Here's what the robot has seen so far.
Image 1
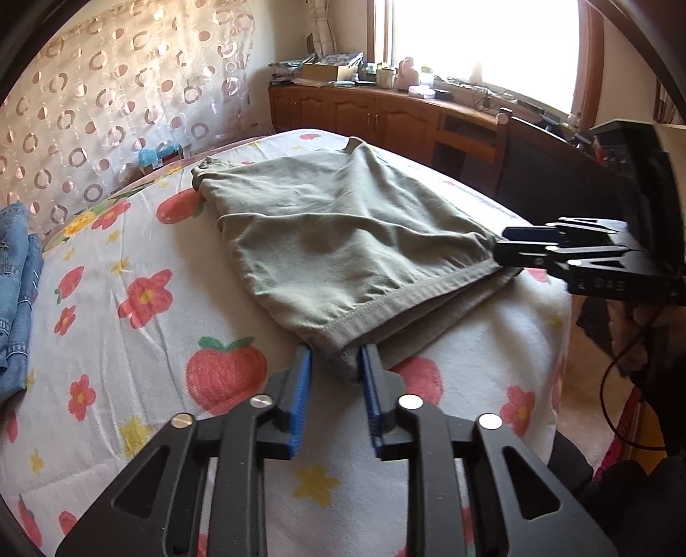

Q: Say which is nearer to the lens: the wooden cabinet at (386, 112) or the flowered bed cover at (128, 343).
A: Measured from the camera, the closer of the wooden cabinet at (386, 112) and the flowered bed cover at (128, 343) is the flowered bed cover.
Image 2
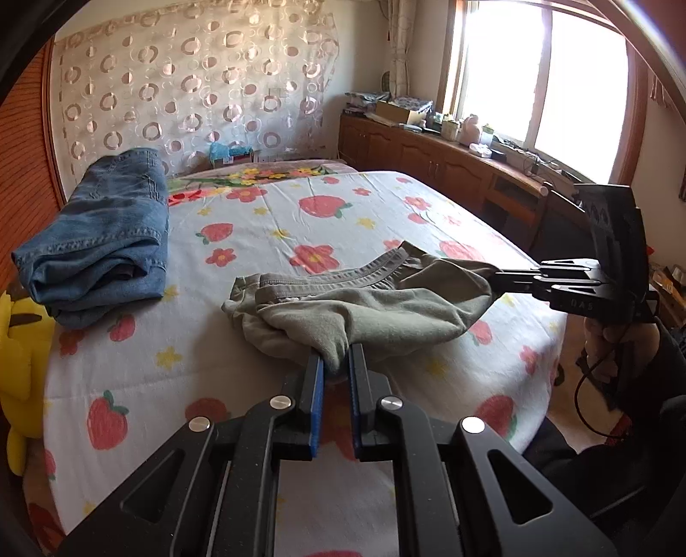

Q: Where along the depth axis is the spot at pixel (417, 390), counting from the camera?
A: The z-distance from the camera to the spot at pixel (417, 390) is 7.3 in.
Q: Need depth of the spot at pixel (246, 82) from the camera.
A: The distance between the lens and the spot at pixel (246, 82) is 54.6 in.
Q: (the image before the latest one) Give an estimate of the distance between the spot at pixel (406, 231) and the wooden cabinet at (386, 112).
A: The vector from the spot at pixel (406, 231) to the wooden cabinet at (386, 112) has a length of 53.8 in.
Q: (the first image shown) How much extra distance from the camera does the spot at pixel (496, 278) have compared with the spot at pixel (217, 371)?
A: Behind the spot at pixel (217, 371), at a greater camera distance, sits the spot at pixel (496, 278), by 1.7 in.
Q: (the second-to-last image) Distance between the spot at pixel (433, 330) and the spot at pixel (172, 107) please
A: Between the spot at pixel (433, 330) and the spot at pixel (172, 107), the distance is 80.6 in.
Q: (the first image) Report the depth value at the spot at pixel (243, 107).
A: The spot at pixel (243, 107) has a depth from the camera of 62.3 in.
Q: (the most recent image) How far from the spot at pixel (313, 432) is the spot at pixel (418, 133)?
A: Between the spot at pixel (418, 133) and the spot at pixel (313, 432), the distance is 73.0 in.
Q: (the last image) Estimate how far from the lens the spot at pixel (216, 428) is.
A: The camera sees the spot at pixel (216, 428) at a depth of 2.7 in.
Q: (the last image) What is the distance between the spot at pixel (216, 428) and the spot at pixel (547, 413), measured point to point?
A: Straight-line distance, the spot at pixel (216, 428) to the spot at pixel (547, 413): 10.4 in.
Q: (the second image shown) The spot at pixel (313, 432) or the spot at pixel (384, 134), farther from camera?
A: Of the spot at pixel (313, 432) and the spot at pixel (384, 134), the camera is farther from the spot at pixel (384, 134).
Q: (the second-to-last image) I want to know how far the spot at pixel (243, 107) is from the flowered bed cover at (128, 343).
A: The distance from the spot at pixel (243, 107) to the flowered bed cover at (128, 343) is 83.2 in.
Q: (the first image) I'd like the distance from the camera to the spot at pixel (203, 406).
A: The spot at pixel (203, 406) appears at a camera distance of 4.8 in.
